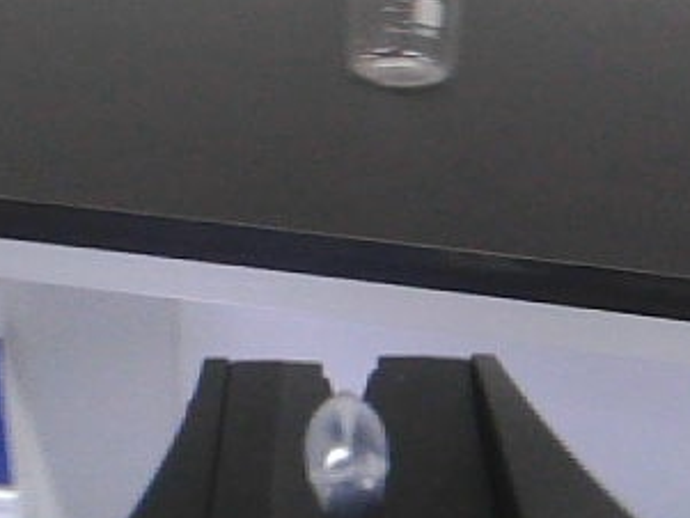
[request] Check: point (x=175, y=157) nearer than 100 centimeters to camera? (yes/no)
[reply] Yes.
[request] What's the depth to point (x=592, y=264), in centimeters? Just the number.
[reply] 54.3
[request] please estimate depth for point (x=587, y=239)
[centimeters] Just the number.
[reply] 56.3
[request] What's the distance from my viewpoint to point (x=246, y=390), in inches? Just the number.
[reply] 4.6
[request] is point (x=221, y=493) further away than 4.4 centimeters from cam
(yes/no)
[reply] Yes.
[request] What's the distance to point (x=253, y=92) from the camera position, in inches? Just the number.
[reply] 27.5
